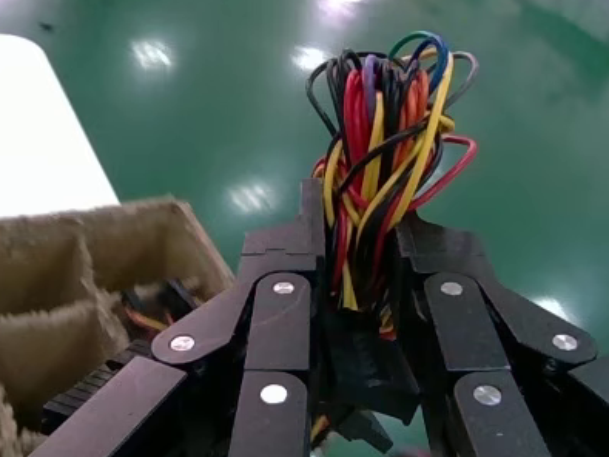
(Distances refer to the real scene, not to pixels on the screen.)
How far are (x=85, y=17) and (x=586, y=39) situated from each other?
11.763 feet

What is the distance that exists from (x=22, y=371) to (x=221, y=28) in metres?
2.66

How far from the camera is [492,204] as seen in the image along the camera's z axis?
2.66 meters

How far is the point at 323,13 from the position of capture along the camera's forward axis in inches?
137.63

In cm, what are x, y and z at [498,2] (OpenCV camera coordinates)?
(136.8, -159.4, 464.3)

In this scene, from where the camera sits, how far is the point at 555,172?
118.87 inches

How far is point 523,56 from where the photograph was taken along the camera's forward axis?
3987mm

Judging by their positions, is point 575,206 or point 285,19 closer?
point 575,206

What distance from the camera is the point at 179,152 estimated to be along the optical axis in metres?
2.26

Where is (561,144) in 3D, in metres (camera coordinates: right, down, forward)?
(1.260, -0.414, 3.258)

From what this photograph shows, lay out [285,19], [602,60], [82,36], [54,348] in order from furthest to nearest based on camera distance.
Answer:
1. [602,60]
2. [285,19]
3. [82,36]
4. [54,348]

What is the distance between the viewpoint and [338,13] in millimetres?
3574

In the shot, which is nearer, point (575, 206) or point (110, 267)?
point (110, 267)

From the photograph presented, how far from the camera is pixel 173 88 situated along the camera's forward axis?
98.42 inches

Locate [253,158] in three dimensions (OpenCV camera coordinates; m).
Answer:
(-0.180, -0.250, 2.377)

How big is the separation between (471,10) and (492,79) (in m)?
1.01

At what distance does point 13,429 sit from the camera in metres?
0.43

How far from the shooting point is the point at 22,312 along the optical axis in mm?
585

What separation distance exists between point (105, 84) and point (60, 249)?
194.6cm

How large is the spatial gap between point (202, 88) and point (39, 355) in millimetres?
2161

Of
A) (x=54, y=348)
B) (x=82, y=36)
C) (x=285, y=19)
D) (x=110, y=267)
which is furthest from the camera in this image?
(x=285, y=19)

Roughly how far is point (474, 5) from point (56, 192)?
4.06 meters

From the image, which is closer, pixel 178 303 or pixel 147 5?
pixel 178 303
